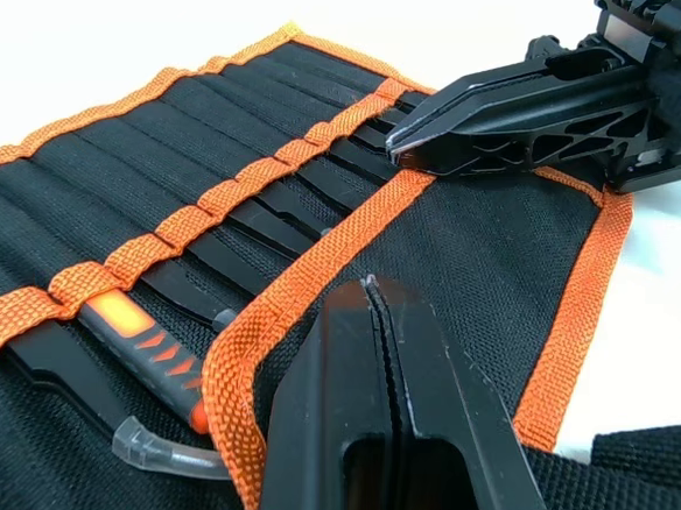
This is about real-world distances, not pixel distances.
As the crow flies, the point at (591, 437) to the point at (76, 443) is 10 cm.
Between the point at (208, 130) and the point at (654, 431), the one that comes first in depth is the point at (654, 431).
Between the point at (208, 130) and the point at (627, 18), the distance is 13 cm.
